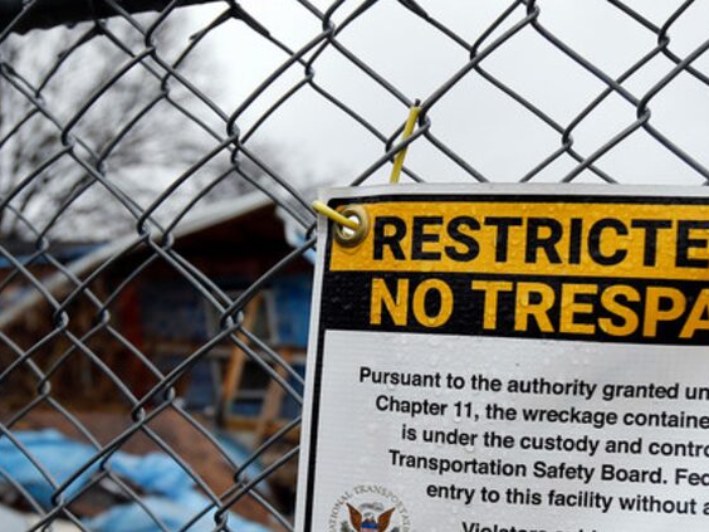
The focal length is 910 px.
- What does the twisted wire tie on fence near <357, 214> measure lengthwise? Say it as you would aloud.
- Four inches.
